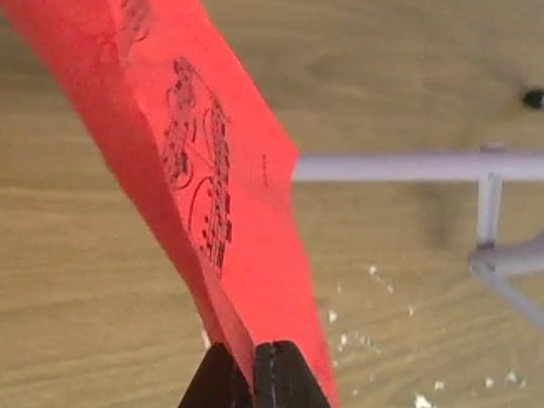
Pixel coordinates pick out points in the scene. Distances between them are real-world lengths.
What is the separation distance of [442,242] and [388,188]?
5.7cm

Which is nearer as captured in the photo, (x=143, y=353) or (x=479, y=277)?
(x=143, y=353)

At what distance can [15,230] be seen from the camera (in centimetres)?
29.6

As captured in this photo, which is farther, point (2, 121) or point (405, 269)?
point (405, 269)

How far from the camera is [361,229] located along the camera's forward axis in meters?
0.419

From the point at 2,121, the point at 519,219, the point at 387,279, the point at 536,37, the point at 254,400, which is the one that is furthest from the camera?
the point at 536,37

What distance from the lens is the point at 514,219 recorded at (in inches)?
20.22

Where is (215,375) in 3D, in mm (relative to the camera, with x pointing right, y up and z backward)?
(-7, -21, -82)

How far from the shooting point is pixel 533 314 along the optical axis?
495mm

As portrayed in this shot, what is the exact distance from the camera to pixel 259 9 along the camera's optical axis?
0.409 meters

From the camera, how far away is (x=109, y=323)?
31.3 cm

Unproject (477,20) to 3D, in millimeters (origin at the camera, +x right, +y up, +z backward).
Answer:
(173, 154, -548)

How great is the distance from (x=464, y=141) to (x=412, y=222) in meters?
0.095

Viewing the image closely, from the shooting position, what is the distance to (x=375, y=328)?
0.408m

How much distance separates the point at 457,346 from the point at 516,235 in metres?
0.114

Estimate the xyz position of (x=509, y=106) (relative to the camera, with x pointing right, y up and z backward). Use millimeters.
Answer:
(197, 81, -546)

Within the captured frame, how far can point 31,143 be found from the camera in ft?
1.008

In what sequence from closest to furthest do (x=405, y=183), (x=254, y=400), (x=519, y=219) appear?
(x=254, y=400), (x=405, y=183), (x=519, y=219)

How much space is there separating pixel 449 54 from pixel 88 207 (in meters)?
0.323

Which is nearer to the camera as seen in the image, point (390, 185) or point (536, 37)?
point (390, 185)

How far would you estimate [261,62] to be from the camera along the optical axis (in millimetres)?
400

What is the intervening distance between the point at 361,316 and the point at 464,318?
9.3cm

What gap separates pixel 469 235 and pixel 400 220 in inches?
2.72
